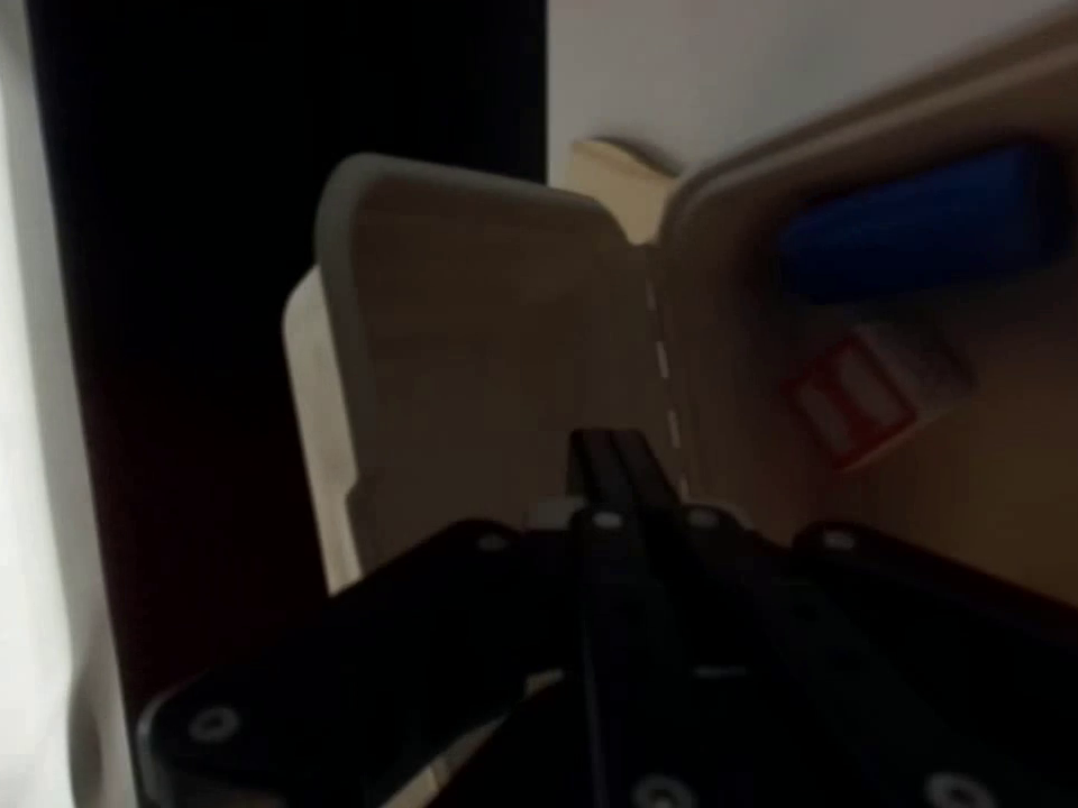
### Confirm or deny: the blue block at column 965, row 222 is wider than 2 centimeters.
Yes.

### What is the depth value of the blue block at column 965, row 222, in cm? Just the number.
20.9

